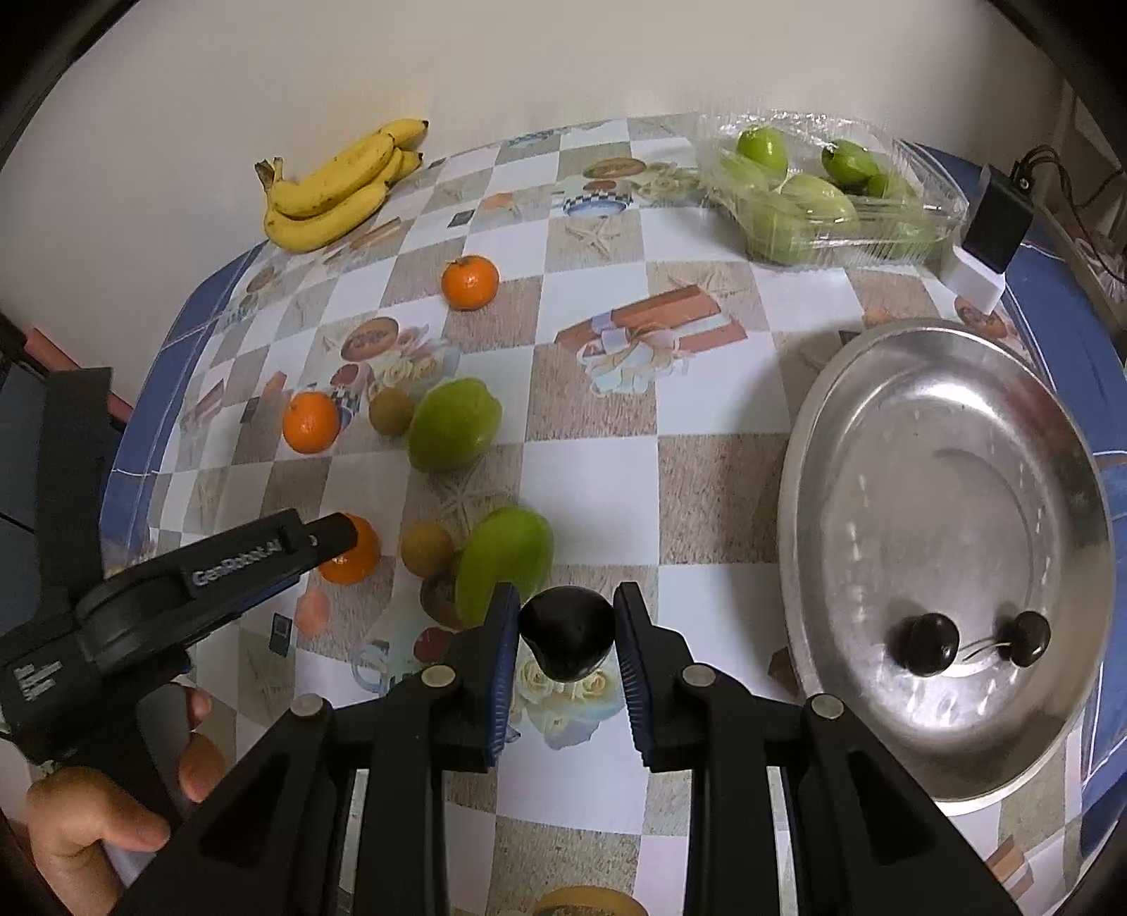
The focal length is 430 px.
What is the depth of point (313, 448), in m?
0.238
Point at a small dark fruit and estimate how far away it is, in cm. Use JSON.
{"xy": [568, 631], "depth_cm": 10.8}
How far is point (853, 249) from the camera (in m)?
0.190
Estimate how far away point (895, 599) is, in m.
0.143
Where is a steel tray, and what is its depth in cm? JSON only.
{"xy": [881, 437], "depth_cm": 16.7}
